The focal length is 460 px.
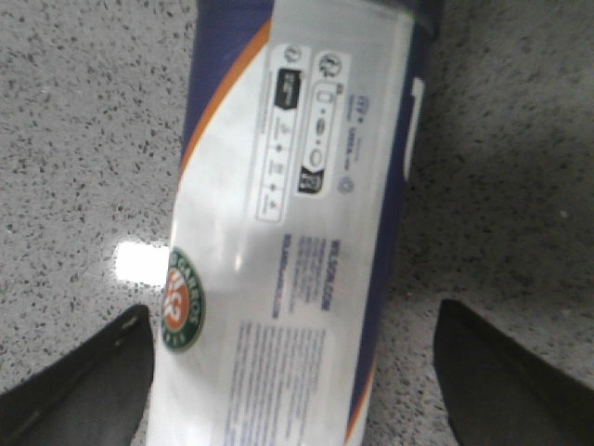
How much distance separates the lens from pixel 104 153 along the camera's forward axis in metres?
0.20

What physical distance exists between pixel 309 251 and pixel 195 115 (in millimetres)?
49

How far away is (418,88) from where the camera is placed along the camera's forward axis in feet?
0.43

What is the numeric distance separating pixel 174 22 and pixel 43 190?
96mm

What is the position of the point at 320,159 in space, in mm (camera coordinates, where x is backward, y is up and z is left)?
(-120, 14, -7)

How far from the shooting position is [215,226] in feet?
0.41

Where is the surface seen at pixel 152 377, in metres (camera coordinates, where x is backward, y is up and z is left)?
(-0.112, -0.040, 0.035)

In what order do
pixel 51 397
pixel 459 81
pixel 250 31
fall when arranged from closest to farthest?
pixel 51 397, pixel 250 31, pixel 459 81

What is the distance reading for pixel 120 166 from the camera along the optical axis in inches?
8.07

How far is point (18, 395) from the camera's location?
0.07 meters

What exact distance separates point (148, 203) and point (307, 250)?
0.11 m

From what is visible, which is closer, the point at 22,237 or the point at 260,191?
the point at 260,191

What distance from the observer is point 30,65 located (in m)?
0.21

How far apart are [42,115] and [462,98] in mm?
183

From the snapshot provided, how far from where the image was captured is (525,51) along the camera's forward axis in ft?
0.59

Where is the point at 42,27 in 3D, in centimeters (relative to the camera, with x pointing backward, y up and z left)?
(-20.5, 8.2, 11.2)

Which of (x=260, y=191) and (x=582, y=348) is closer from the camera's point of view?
(x=260, y=191)

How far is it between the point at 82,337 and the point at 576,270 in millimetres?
215

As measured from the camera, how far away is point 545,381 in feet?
0.26

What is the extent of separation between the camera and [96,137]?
205 millimetres

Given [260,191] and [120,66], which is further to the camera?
[120,66]

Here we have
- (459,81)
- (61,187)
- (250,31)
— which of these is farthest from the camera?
(61,187)

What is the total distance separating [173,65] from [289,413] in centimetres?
14.8
